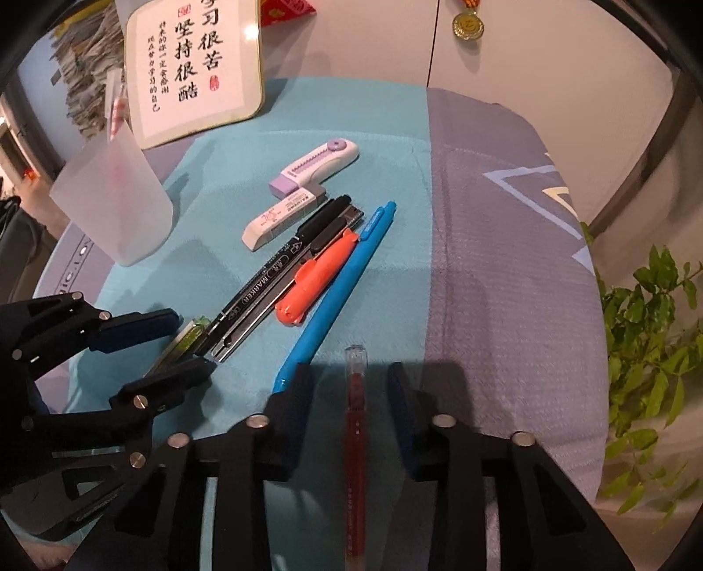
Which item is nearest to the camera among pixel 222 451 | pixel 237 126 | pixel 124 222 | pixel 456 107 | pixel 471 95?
pixel 222 451

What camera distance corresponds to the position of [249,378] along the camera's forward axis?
13.2cm

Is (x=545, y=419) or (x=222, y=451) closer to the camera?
(x=222, y=451)

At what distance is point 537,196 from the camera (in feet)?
0.622

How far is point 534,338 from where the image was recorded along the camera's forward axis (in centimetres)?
13.7

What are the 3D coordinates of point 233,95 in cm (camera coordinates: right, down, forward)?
(-13.1, -23.2, 22.0)

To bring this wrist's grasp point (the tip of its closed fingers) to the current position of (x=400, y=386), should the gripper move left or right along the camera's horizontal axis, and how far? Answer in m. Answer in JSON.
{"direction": "right", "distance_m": 0.018}

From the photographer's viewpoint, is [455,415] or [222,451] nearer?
[222,451]

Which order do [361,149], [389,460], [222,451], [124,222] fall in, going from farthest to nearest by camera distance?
[361,149] > [124,222] > [389,460] > [222,451]

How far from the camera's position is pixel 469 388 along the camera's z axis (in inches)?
5.00

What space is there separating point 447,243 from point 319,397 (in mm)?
122

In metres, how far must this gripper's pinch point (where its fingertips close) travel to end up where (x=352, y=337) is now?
0.021

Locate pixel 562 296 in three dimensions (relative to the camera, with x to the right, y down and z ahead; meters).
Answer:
(0.151, -0.003, 0.148)

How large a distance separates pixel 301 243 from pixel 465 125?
242mm

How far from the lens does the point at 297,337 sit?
14.1 centimetres

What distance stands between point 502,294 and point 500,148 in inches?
7.22

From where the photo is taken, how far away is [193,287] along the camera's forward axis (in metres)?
0.155

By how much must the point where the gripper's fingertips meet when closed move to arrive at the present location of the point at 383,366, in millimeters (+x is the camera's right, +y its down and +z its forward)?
(16, -3, 5)

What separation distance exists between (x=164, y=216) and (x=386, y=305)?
17.9 centimetres

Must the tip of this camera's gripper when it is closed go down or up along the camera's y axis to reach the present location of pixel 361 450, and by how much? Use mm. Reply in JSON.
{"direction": "down", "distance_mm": 32}

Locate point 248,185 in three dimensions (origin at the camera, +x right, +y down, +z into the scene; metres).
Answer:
(-0.081, -0.092, 0.194)

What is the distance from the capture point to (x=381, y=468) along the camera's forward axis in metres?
0.112

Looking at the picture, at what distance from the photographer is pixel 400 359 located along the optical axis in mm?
135

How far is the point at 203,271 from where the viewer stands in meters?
0.160

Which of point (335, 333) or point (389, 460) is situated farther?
point (335, 333)

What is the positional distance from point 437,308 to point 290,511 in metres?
0.135

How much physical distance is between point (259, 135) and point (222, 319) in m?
0.201
